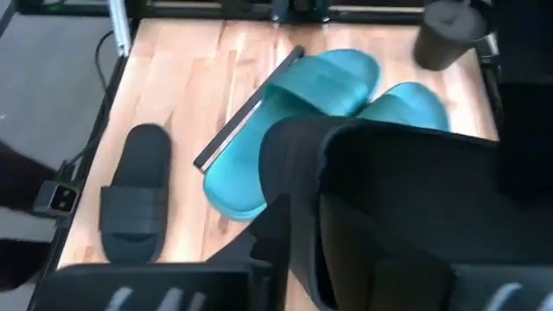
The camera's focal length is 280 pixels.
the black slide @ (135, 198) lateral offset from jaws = left by 229mm
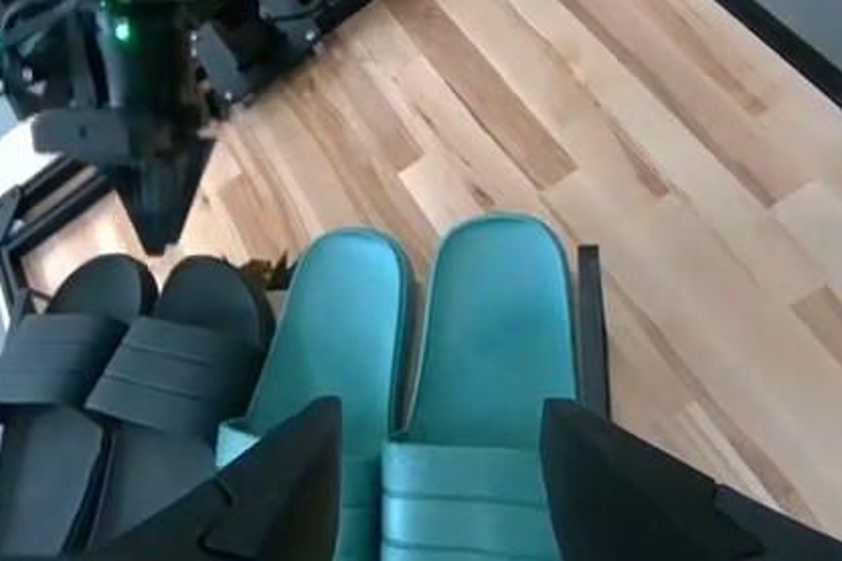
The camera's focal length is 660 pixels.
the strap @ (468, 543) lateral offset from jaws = right by 24mm
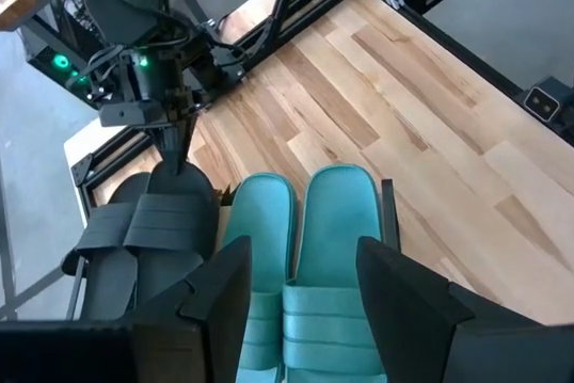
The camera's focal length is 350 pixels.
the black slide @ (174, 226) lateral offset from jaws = left by 135mm
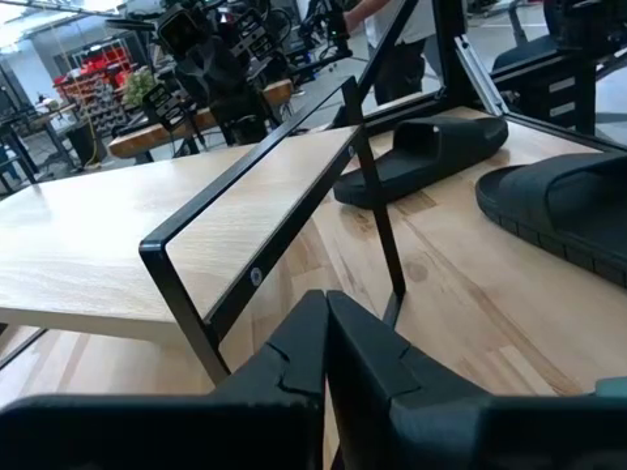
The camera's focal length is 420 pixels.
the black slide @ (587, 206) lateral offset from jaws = right by 205mm
